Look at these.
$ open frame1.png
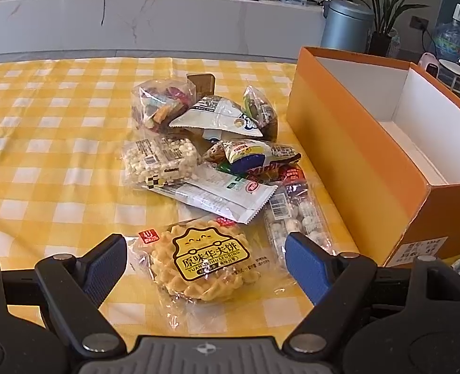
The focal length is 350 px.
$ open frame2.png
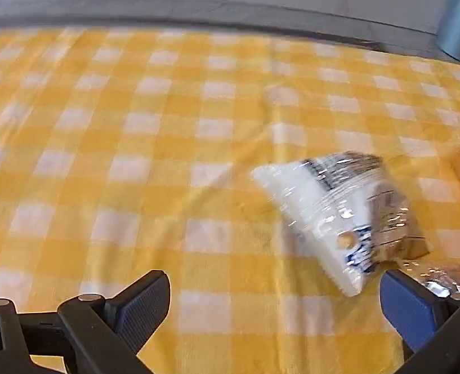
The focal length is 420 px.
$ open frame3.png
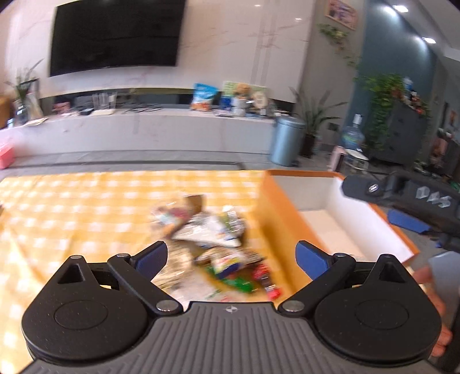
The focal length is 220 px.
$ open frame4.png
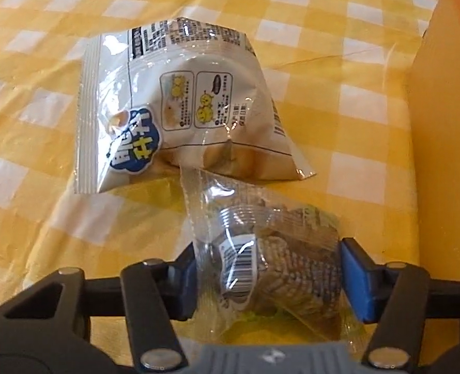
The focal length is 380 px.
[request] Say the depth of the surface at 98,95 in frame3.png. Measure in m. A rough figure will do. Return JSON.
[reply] {"estimate_m": 1.4}
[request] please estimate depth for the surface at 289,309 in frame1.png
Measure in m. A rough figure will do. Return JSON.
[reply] {"estimate_m": 0.3}
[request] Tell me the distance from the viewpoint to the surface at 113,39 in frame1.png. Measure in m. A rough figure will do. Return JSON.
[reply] {"estimate_m": 1.6}
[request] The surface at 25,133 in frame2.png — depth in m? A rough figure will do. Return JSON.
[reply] {"estimate_m": 0.3}
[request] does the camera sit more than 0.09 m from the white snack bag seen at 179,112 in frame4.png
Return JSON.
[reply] {"estimate": true}
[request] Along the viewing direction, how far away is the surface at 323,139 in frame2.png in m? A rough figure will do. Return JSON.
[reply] {"estimate_m": 0.4}
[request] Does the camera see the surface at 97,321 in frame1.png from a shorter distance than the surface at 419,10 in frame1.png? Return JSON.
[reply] {"estimate": true}
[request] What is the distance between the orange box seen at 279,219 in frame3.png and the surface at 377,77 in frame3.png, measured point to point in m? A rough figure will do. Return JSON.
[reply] {"estimate_m": 2.5}
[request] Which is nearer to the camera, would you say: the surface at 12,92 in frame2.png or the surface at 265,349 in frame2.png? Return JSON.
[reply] {"estimate": "surface at 265,349 in frame2.png"}
